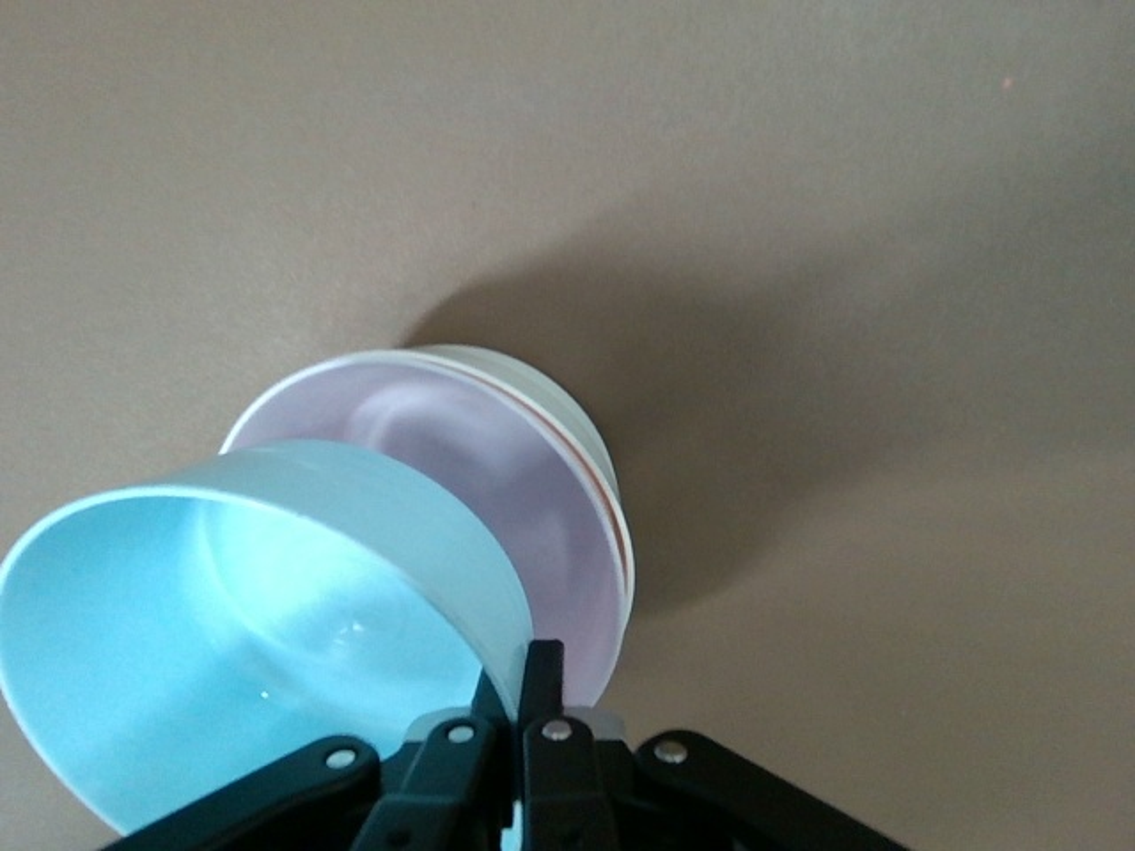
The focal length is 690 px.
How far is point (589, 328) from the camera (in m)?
0.208
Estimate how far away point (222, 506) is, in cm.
17.2
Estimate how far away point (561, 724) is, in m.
0.118
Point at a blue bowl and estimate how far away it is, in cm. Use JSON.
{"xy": [233, 621], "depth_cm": 18.4}
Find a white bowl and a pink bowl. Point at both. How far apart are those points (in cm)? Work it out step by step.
White bowl: pixel (589, 449), depth: about 19.8 cm
Pink bowl: pixel (481, 468), depth: about 21.4 cm
Difference in the image plane: about 3.4 cm
Depth difference = 21.4 - 19.8 = 1.6 cm
Straight-line distance = sqrt(difference in the image plane^2 + depth difference^2) = sqrt(3.4^2 + 1.6^2) = 3.8 cm
